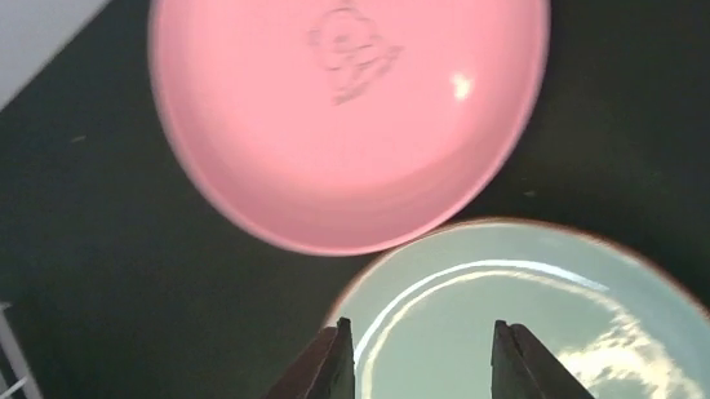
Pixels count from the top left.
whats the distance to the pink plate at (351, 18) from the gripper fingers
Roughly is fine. 193 mm.
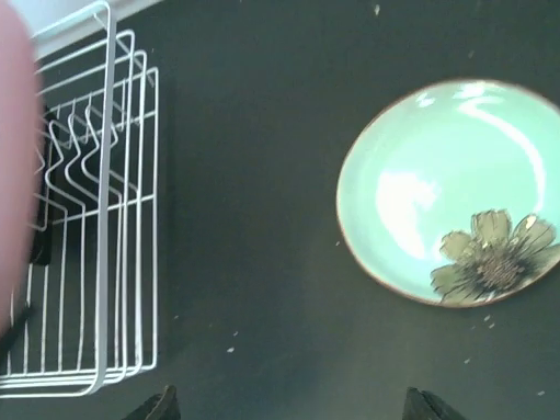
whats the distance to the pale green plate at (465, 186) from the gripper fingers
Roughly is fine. 332 mm.
